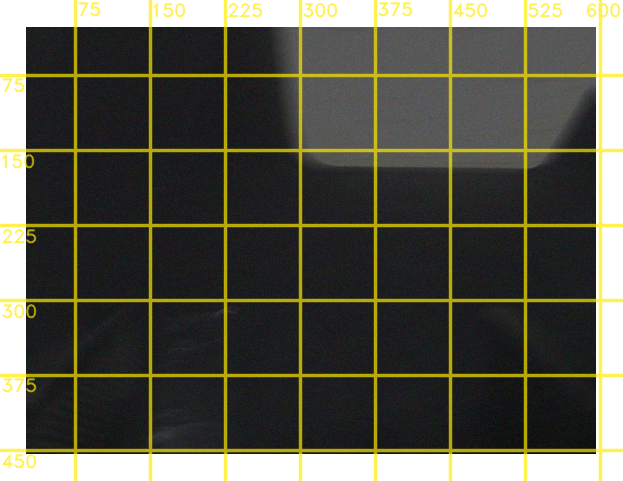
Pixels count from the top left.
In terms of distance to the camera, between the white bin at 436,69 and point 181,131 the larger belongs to point 181,131.
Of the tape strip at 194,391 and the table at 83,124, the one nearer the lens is the tape strip.
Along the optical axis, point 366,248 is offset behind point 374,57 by 5 centimetres.
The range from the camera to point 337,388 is 32 centimetres.
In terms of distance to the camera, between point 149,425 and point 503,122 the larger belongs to point 503,122.
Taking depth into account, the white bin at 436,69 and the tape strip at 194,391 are 19 centimetres apart.
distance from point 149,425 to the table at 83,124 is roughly 22 centimetres
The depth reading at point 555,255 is 37 centimetres.
